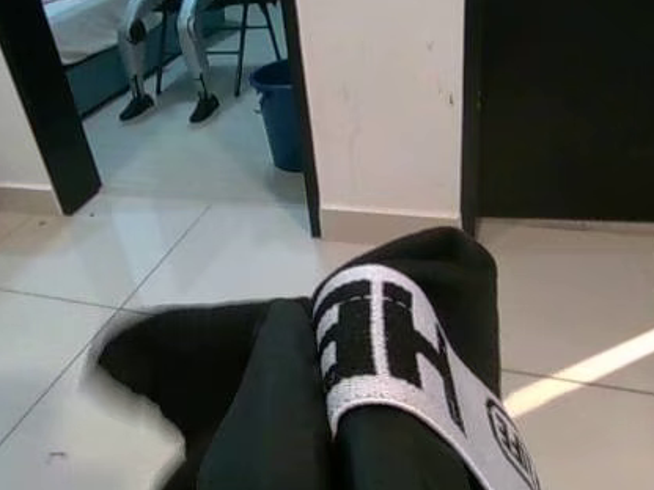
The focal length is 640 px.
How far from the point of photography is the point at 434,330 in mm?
93

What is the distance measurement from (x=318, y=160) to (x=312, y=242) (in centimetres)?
21.1

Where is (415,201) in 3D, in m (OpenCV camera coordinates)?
(0.195, -0.096, 1.432)

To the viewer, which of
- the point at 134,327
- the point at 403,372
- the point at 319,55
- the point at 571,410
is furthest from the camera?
the point at 319,55

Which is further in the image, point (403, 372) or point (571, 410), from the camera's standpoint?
point (571, 410)

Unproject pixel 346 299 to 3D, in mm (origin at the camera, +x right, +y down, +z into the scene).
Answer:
(3, 8, 94)

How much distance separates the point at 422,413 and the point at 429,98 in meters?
1.270

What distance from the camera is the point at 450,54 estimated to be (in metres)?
1.230

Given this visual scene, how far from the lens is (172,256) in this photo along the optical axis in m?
1.553

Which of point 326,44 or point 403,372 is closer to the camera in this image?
point 403,372

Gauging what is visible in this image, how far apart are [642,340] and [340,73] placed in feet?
2.500

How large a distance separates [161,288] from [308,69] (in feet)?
1.957

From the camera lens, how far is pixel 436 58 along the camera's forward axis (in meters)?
1.243

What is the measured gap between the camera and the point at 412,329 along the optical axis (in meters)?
0.087

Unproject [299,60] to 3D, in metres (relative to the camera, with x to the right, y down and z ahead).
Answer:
(-0.058, -0.386, 1.323)

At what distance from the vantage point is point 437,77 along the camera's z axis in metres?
1.262

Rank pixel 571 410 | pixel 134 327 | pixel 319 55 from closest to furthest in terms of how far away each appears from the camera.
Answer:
pixel 134 327 < pixel 571 410 < pixel 319 55

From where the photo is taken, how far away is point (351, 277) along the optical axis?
0.330 feet

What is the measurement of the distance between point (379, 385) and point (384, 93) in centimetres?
128.2

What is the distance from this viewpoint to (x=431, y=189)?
140.3cm

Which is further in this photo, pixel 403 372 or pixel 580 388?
pixel 580 388

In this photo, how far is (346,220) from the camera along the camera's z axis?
4.938 feet

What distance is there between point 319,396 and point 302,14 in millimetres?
1288
